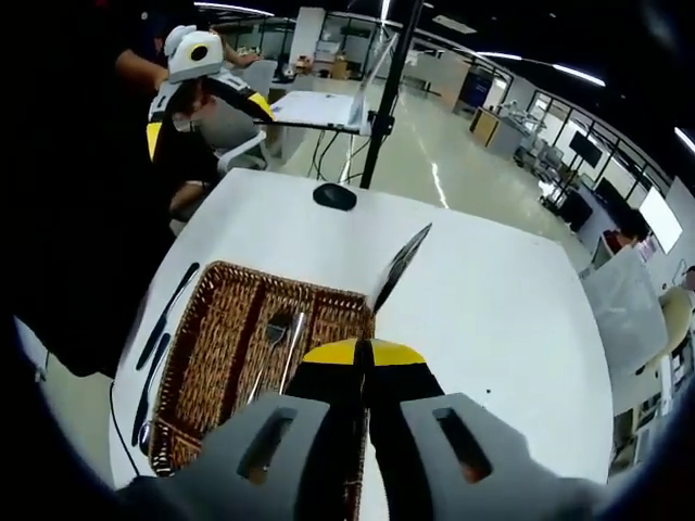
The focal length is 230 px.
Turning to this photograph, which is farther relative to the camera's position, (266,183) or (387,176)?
(387,176)

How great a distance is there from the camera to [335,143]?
256.9 centimetres

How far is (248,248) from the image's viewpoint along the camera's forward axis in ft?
1.257

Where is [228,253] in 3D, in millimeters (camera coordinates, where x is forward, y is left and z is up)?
(366, 236, -20)

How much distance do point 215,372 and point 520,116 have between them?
5.761 m

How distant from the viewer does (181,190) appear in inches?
26.56

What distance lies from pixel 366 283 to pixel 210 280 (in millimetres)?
258

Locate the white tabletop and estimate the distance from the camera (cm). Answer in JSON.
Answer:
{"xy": [489, 315], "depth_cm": 37.9}

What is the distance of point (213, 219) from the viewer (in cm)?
41.0

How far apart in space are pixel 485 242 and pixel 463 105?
6104 millimetres

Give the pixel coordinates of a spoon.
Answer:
(400, 266)

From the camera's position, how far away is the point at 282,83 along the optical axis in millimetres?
1415

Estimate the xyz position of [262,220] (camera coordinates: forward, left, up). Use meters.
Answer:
(0.435, 0.196, 0.043)

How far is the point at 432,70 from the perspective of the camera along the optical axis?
4528mm

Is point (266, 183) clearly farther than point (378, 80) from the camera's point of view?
No

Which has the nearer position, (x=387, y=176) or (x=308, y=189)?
(x=308, y=189)

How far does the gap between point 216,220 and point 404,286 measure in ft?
1.296

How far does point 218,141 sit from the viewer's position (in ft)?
2.818

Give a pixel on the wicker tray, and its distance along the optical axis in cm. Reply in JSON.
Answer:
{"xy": [212, 375], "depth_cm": 22.1}

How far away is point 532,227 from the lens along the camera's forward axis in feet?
7.694
